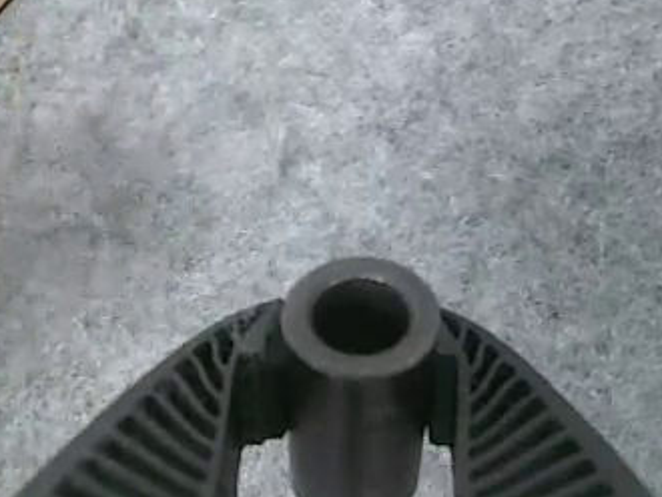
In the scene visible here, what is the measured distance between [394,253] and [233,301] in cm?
4.5

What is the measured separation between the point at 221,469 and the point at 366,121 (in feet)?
0.511

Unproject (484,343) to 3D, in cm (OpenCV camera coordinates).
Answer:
(2.0, 1.3, 12.0)

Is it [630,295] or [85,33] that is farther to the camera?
[85,33]

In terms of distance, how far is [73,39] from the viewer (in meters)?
0.285

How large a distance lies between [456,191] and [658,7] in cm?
7.2

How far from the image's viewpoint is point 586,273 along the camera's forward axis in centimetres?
21.5

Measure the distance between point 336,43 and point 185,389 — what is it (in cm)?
16.2

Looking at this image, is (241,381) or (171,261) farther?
(171,261)

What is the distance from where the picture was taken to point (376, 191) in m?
0.238

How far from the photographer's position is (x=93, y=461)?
0.098m

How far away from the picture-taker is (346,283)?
0.411ft

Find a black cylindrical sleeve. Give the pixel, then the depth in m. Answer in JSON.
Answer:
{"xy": [358, 451], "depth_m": 0.124}

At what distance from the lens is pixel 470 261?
0.225 meters

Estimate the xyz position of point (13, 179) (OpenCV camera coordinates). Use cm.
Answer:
(-9.4, -2.1, 27.7)

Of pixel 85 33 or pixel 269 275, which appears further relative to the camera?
pixel 85 33

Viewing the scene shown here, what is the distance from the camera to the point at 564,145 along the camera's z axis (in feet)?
0.738

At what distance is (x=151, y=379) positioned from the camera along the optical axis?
0.113m
